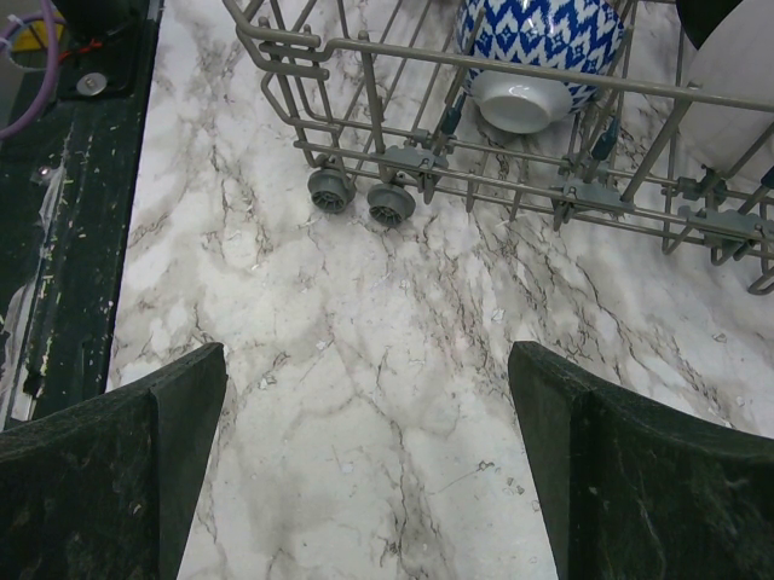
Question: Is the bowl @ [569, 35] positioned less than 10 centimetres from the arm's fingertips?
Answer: Nope.

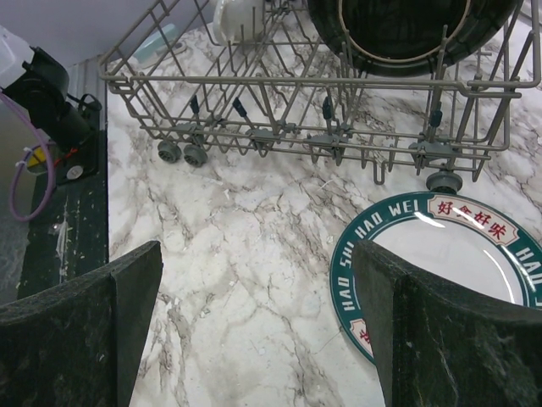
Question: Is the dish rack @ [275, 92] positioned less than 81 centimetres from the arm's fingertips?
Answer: Yep.

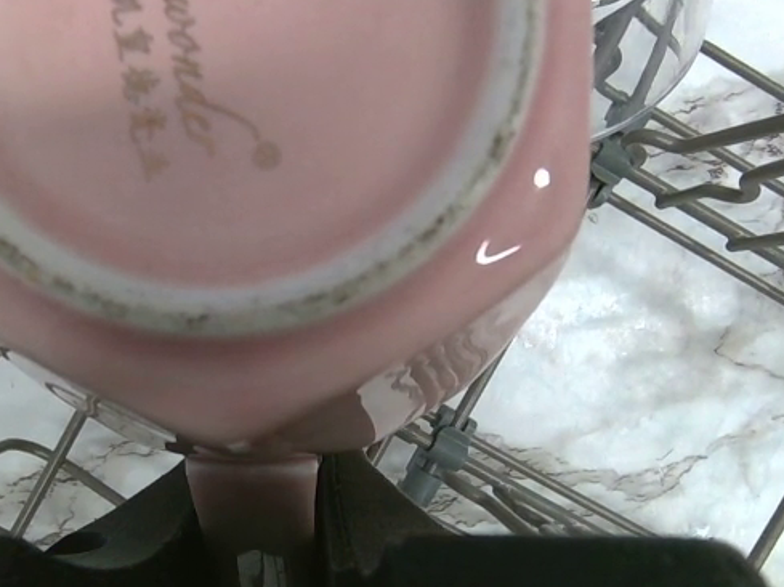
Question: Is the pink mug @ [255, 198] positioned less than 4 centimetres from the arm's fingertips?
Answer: Nope.

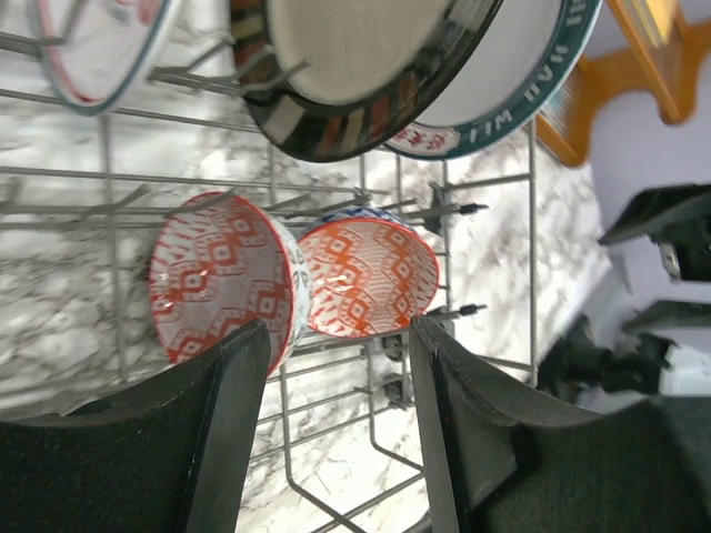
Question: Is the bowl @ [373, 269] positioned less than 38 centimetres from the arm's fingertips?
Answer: Yep.

